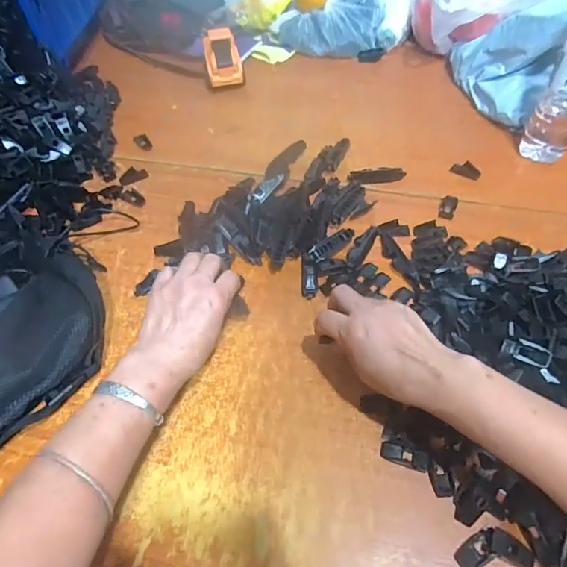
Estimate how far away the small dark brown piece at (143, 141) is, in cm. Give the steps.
Endpoints: (138, 135), (149, 151)
Actual size ≈ 3.1 cm
Size in the image = √((149 - 138)² + (151 - 135)²) = 19 px
Focal length ≈ 430 px
Depth = focal length · actual size / size in the image = 430 · 3.1 / 19 = 70.2 cm
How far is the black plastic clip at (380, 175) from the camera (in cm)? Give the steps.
Endpoints: (347, 178), (406, 173)
Actual size ≈ 8.4 cm
Size in the image = √((406 - 347)² + (178 - 173)²) = 59 px
Depth = focal length · actual size / size in the image = 430 · 8.4 / 59 = 61.2 cm
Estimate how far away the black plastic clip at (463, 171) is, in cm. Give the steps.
Endpoints: (452, 165), (480, 175)
Actual size ≈ 4.3 cm
Size in the image = √((480 - 452)² + (175 - 165)²) = 30 px
Depth = focal length · actual size / size in the image = 430 · 4.3 / 30 = 61.6 cm
